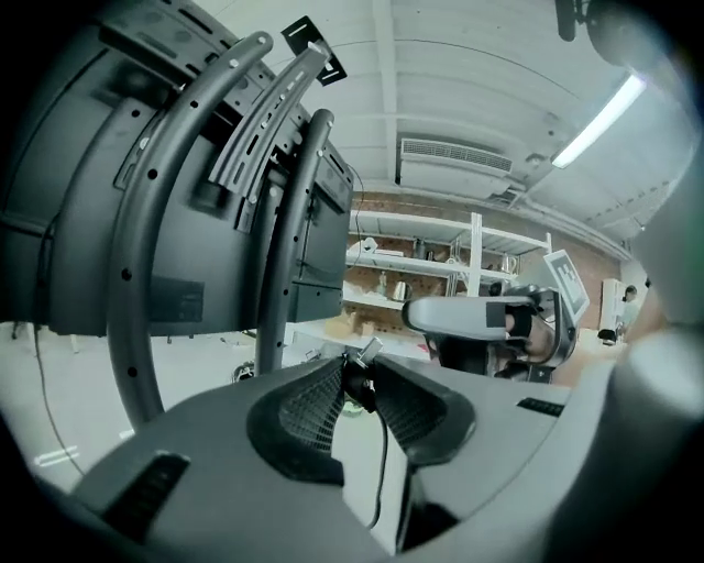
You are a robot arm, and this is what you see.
Operator: Estimate how far from the lens the point at <232, 335> is. Give it in cm.
Robot: 229 cm
Operator: distance camera the point at <381, 260>
Give it in cm.
Robot: 154 cm
Operator: What is the distance between the camera and the point at <259, 294> in cm?
Robot: 29 cm
Operator: How far from the camera would you say the point at <350, 265> is in cm?
Robot: 224 cm
